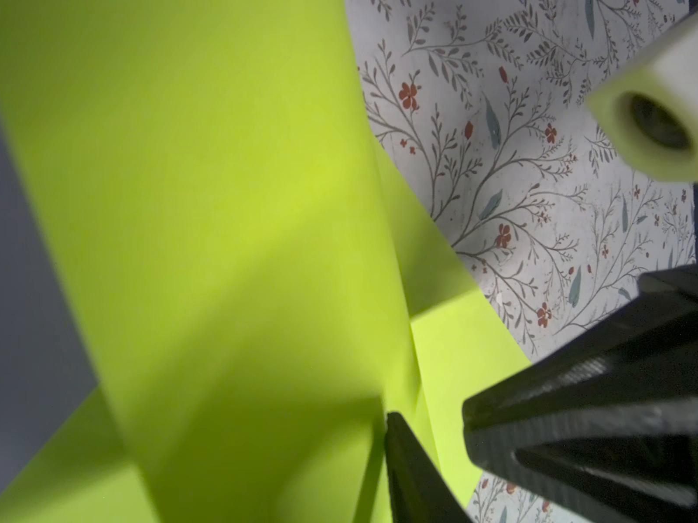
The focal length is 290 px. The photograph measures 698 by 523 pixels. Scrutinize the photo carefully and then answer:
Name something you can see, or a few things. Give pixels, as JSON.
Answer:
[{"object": "paper", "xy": [207, 204]}]

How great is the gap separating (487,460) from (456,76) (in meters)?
0.178

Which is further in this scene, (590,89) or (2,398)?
(590,89)

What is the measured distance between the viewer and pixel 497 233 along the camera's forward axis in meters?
0.198

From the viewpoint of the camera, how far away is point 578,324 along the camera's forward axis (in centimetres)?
26.0

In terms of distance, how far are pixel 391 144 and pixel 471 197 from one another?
0.212 feet

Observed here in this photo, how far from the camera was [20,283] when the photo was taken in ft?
0.260

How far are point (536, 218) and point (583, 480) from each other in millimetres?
173

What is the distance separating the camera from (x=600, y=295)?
0.280 metres

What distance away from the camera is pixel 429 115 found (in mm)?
162

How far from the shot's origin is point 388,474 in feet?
0.285

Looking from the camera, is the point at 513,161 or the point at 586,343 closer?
the point at 586,343

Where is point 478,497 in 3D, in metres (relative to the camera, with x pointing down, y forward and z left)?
(0.144, 0.197, -0.084)

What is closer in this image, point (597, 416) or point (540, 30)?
point (597, 416)

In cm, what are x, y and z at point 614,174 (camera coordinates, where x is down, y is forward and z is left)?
(-7.5, 28.6, -24.3)

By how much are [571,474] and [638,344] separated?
43 millimetres

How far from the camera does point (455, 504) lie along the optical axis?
0.210 feet

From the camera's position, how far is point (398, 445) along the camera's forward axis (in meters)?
0.080
